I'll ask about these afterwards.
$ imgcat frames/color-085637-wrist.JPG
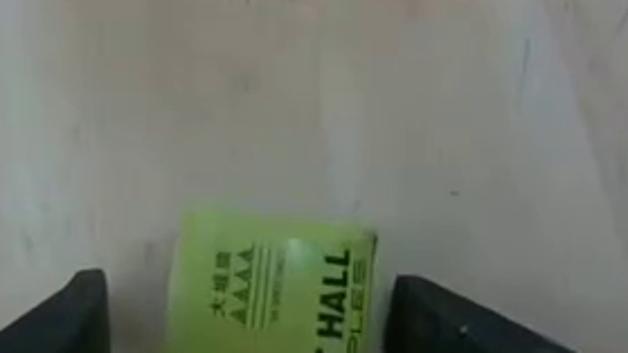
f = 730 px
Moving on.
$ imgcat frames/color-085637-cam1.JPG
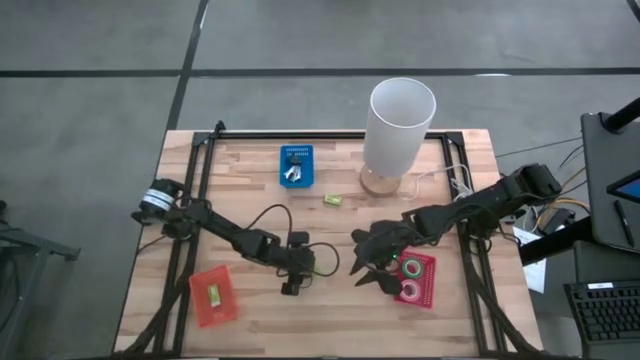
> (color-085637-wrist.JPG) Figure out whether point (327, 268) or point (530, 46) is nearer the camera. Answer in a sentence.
Point (327, 268) is nearer.
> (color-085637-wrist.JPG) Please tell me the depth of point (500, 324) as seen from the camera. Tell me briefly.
9.2cm or so.
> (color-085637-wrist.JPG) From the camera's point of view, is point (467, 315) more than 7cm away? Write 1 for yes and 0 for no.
1
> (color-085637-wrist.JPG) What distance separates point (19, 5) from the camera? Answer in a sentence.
It's roughly 12.3cm from the lens.
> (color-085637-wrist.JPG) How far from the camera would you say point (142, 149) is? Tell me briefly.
11.9cm from the camera.
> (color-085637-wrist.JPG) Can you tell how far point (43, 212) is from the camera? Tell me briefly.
Close to 11.4cm.
